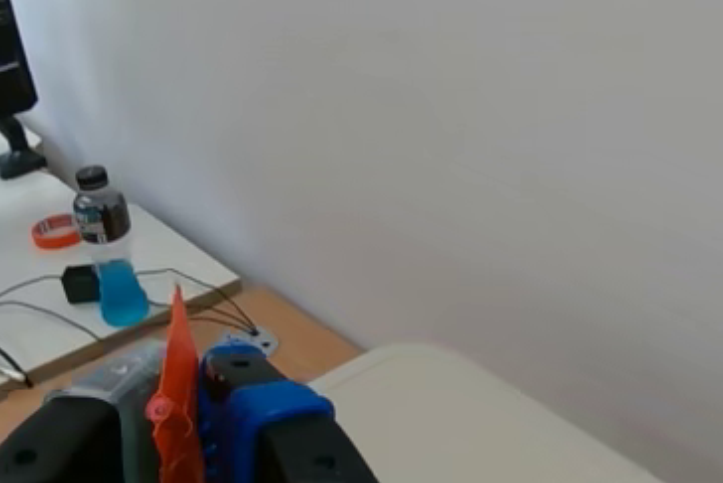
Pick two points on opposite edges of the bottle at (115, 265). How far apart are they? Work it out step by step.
Actual size ≈ 22.7 cm
Opposite edges: (88, 168), (132, 323)
Apparent size = √((132 - 88)² + (323 - 168)²) = 161 px
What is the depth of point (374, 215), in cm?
88.9
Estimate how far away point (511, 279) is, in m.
0.752
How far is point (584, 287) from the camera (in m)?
0.681
